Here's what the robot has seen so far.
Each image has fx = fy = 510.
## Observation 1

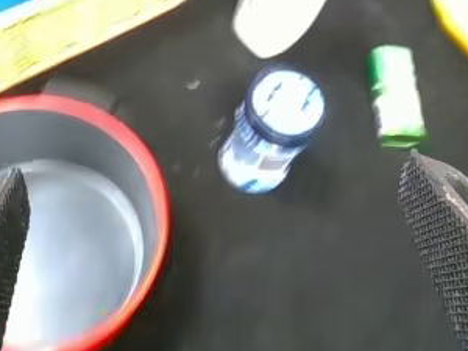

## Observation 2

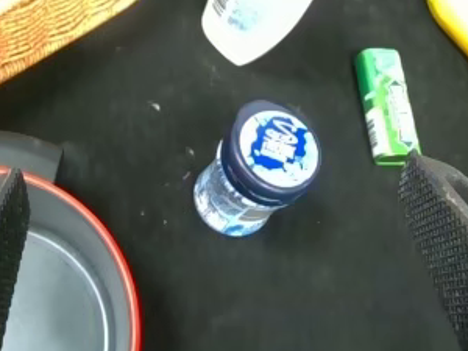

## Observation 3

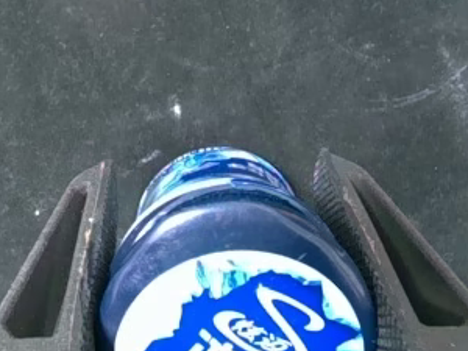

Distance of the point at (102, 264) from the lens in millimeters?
95
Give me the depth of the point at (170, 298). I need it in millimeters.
72
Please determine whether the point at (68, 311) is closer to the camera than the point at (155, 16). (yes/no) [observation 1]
yes
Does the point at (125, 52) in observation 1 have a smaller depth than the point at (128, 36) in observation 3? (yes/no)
no
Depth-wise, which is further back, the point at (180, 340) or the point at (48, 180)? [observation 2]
point at (180, 340)
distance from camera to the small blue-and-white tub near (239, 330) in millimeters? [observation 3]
74
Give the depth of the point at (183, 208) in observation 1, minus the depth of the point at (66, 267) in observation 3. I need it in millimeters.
253
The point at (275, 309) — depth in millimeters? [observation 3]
75
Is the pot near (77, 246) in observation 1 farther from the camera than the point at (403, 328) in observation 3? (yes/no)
yes
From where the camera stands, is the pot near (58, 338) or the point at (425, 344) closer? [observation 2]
pot near (58, 338)
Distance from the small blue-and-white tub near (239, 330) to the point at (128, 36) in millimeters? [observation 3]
95
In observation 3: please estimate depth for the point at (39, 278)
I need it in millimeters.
85
